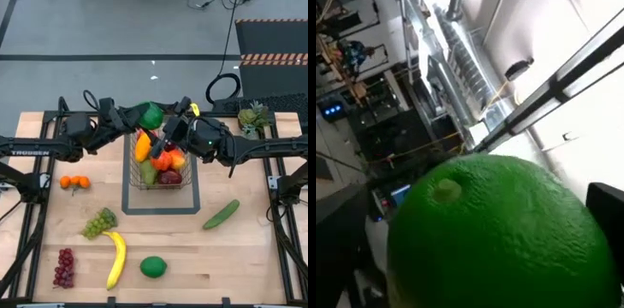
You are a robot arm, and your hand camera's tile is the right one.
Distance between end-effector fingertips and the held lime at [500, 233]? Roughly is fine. 0.04m
